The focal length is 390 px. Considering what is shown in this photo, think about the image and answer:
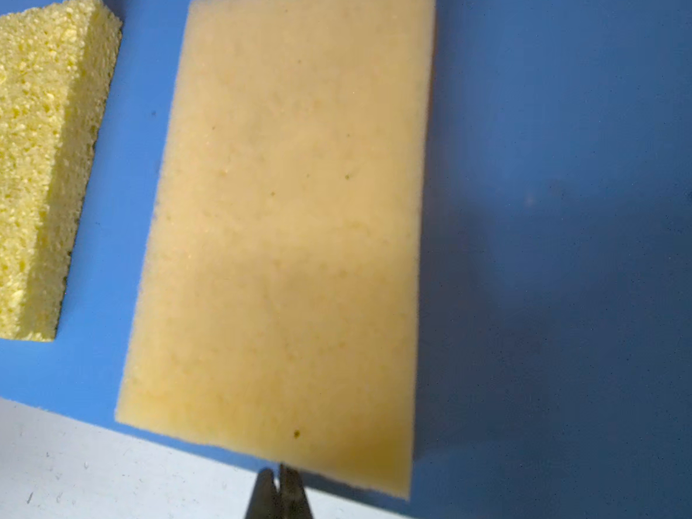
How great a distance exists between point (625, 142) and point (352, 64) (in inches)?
2.59

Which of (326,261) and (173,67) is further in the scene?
(173,67)

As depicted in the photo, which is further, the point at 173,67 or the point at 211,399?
the point at 173,67

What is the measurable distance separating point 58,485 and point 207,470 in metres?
0.128

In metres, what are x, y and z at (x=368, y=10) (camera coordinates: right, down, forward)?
(0.005, -0.060, 0.104)

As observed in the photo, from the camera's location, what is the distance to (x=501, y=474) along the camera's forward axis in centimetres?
9.4

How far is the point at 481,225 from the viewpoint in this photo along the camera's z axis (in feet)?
0.348

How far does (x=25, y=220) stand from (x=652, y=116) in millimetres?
178

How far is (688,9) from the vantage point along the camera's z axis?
110mm

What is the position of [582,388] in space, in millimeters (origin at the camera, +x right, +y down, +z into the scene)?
(49, 26, 95)

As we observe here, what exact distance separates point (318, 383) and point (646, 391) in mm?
67

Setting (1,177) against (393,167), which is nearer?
(393,167)

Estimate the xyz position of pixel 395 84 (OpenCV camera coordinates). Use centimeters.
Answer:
(1.1, -3.9, 9.9)

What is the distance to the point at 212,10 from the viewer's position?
4.44 inches

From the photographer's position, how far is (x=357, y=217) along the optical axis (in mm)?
93

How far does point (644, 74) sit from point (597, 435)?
7.9 centimetres

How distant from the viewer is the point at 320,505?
231mm

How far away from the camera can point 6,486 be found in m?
0.265

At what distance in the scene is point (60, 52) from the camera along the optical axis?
130 millimetres

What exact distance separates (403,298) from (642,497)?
58 millimetres

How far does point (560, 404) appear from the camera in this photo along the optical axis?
9.5cm
